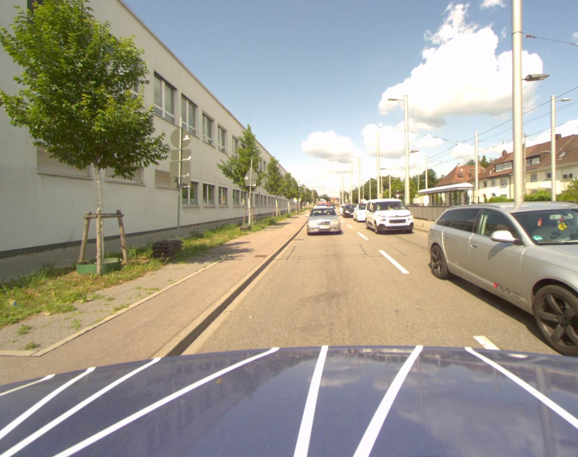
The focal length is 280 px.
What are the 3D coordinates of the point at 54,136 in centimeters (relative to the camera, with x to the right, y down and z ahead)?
(-398, -161, 532)

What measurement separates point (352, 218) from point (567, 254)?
26.0 metres

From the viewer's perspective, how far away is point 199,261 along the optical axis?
828 cm

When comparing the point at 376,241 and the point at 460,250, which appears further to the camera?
the point at 376,241

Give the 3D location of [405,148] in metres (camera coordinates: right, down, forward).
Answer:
(8.16, -5.52, 18.16)

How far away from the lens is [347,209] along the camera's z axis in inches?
1203

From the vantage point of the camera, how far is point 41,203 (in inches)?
369

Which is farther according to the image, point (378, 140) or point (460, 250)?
point (378, 140)

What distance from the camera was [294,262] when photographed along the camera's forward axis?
8.42 meters

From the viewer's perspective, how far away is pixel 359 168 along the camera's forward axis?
4159cm

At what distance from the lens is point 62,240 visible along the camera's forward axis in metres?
10.1

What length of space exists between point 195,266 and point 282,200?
53974 mm

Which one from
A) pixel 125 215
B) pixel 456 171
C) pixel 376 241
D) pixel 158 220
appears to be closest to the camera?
pixel 376 241

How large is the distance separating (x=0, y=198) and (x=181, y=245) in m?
4.49

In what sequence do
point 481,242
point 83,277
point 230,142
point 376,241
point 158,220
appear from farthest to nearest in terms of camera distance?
point 230,142 → point 158,220 → point 376,241 → point 83,277 → point 481,242

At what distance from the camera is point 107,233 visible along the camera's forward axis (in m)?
11.9

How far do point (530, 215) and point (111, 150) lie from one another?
291 inches

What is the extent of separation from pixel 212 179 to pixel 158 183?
279 inches

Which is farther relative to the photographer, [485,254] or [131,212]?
[131,212]

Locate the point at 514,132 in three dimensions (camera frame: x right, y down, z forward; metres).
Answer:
(6.70, -2.83, 7.25)

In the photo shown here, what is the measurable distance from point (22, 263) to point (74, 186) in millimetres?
2986

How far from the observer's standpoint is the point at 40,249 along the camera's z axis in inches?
370

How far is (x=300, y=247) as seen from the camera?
1148cm
